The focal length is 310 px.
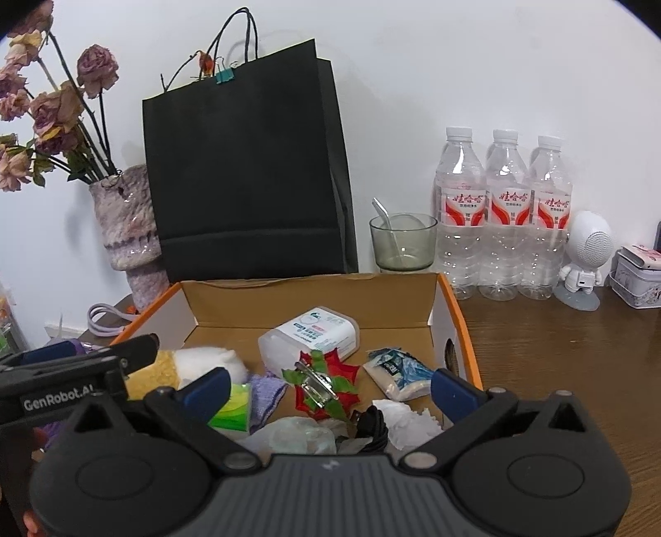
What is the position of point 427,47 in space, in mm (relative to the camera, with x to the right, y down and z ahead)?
(122, -320, 281)

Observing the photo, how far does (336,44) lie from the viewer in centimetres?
30.2

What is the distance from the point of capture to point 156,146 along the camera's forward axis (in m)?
0.309

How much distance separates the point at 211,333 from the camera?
383mm

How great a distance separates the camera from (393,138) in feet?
1.174

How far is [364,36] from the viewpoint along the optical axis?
28.9 centimetres

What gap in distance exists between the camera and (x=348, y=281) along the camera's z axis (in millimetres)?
331

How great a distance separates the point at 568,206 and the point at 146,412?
446 millimetres

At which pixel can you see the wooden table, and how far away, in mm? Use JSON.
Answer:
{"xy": [558, 355], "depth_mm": 269}

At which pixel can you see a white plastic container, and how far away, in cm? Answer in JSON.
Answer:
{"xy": [314, 335], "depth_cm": 28.5}

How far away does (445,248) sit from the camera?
36.6 cm

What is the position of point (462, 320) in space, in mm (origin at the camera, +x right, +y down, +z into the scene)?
(105, 19, 233)

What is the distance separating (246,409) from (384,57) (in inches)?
16.71

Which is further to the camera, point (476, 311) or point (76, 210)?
point (76, 210)

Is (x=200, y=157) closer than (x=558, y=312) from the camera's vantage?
Yes

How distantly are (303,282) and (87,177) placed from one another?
0.390m

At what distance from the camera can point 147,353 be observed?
0.161 meters

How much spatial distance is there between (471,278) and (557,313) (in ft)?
0.443

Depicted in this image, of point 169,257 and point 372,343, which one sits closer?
point 372,343
